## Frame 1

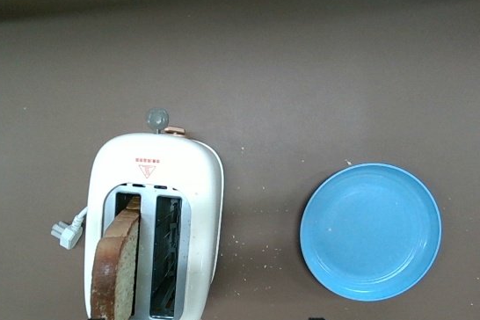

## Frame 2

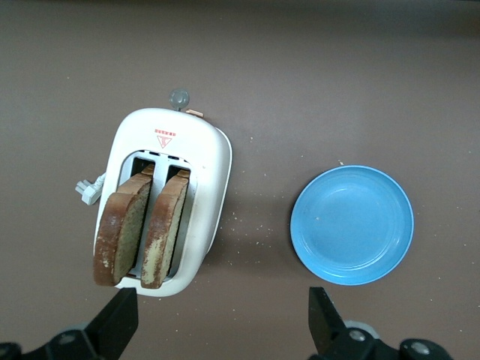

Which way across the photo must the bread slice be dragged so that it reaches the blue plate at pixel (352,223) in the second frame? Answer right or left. right
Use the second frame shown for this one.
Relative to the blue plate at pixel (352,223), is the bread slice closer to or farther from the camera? closer
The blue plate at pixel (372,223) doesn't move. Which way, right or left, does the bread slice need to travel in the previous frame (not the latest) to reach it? right
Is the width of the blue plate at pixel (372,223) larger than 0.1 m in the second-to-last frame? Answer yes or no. yes
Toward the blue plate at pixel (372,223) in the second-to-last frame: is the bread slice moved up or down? up
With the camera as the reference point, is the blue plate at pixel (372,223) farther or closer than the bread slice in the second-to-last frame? farther
